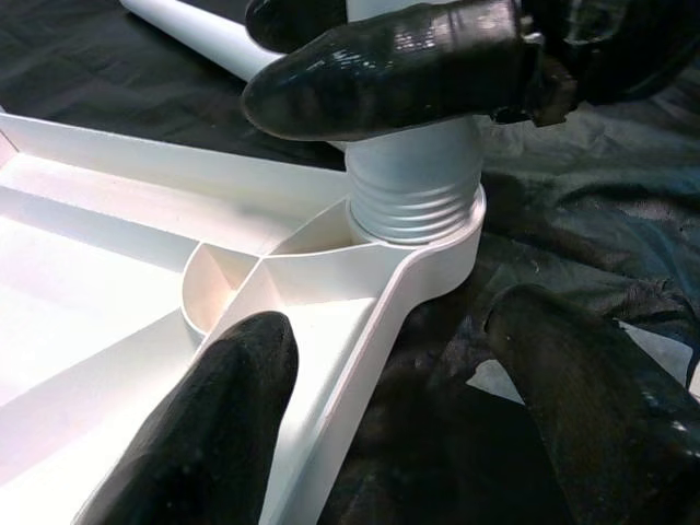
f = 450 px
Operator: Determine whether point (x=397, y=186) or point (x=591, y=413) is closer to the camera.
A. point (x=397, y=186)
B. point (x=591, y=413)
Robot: B.
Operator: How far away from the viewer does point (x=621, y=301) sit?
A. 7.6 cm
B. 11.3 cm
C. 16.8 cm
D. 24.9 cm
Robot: C.
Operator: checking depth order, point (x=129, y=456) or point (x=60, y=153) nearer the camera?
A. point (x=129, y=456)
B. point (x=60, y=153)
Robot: A.
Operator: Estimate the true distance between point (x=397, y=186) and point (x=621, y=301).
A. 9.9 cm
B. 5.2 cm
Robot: A.
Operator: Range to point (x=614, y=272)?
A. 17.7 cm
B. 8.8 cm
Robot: A.
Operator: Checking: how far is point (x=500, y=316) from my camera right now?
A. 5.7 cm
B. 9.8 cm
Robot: B.
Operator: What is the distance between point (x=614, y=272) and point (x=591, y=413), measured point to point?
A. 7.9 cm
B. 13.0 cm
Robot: B.
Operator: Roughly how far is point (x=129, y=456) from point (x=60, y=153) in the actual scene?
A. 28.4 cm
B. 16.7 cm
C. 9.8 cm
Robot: A.
